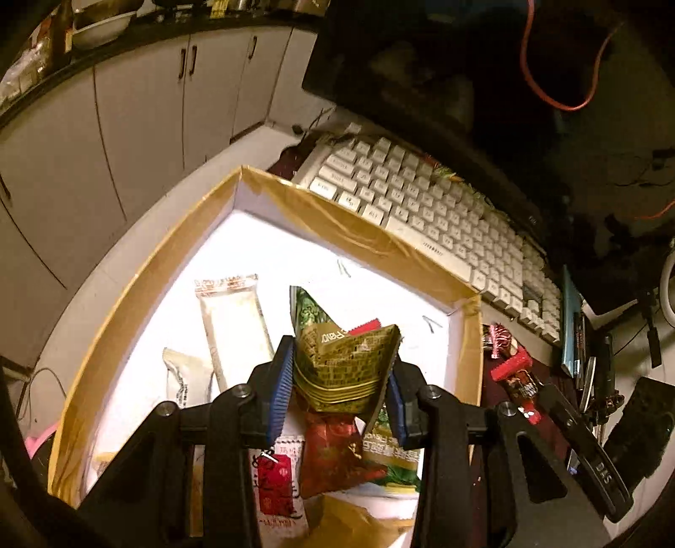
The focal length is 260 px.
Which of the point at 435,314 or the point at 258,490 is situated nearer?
the point at 258,490

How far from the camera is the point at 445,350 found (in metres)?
0.207

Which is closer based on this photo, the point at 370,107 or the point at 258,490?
the point at 258,490

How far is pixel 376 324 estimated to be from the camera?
0.609 ft

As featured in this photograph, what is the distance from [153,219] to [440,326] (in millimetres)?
1130

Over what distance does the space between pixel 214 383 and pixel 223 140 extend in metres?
1.365

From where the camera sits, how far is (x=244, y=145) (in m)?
1.278

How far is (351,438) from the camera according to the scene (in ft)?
0.375

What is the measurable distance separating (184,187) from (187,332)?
3.800ft

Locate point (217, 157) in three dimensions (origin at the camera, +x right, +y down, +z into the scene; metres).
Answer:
(-0.623, -0.645, 1.162)

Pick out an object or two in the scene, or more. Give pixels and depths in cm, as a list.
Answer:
- gold-rimmed box [351, 224]: 19.3 cm
- long beige wrapper [234, 315]: 14.9 cm
- green packet [311, 309]: 12.8 cm
- gold-and-green snack packet [353, 366]: 10.3 cm

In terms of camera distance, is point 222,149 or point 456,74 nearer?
point 456,74

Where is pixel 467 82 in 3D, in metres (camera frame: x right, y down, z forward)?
(0.138, -0.205, 0.186)

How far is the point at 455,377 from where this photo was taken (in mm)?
182

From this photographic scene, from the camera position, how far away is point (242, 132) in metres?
1.245

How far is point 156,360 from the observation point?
123 millimetres

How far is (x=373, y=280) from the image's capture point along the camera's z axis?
214 millimetres

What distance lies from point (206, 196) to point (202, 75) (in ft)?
3.281
